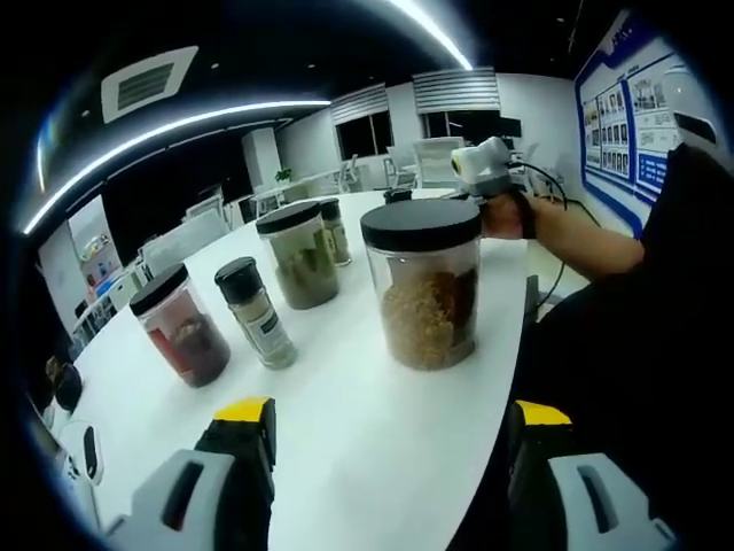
Check whether the distance from the camera to the spot at (x=494, y=426) exceeds 0.3 m.
no
depth check: the spot at (x=312, y=263) vs the spot at (x=445, y=286), which is farther
The spot at (x=312, y=263) is more distant.
For this image, is the spot at (x=424, y=325) less than 0.4 m away from the camera?
yes
Figure out the depth difference between the spot at (x=502, y=339) and the closer spot at (x=523, y=427)
In m, please.
Just about 0.131 m.
What's the z-distance of the spot at (x=458, y=486) from the camera? In m, please.
0.109 m or so.
how far the spot at (x=523, y=427) from the spot at (x=494, y=426)
In m, please.
Estimated: 0.079 m.
